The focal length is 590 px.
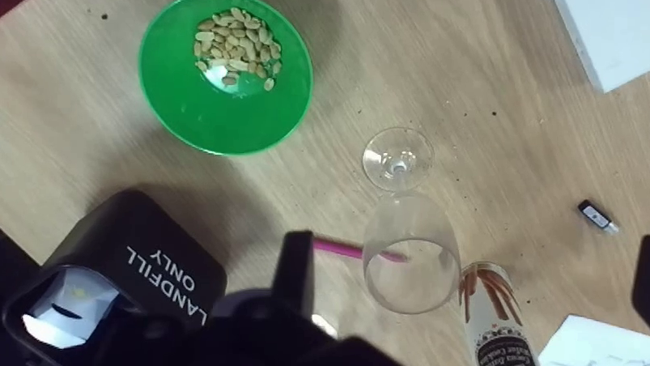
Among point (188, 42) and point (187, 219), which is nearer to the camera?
point (188, 42)

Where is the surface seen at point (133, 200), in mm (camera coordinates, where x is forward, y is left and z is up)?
(648, 202, -18)

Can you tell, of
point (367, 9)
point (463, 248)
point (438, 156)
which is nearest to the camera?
point (367, 9)

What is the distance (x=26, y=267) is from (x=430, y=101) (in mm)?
1362

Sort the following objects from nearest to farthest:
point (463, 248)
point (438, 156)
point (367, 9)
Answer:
point (367, 9)
point (438, 156)
point (463, 248)

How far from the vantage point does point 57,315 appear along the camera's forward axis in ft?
1.885

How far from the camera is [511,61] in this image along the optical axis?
1.924 ft

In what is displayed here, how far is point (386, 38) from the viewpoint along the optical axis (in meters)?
0.582

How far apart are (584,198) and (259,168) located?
0.366m

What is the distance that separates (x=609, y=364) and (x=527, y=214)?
26.1cm

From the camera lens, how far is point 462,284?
0.683m

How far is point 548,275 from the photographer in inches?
27.68

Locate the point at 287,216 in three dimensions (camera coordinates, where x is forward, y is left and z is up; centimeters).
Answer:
(69.2, 4.2, -3.9)

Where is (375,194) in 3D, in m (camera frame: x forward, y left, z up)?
(0.668, -0.057, -0.013)

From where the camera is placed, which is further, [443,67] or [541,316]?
[541,316]

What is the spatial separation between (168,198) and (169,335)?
0.602 metres

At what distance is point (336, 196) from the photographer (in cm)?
67.4

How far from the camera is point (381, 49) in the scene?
1.929 ft

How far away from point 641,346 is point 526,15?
0.461 meters

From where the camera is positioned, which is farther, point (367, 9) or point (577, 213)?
point (577, 213)

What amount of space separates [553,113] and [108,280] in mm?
462

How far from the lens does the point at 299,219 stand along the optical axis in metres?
0.692

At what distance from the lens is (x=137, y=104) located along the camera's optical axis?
0.639 meters
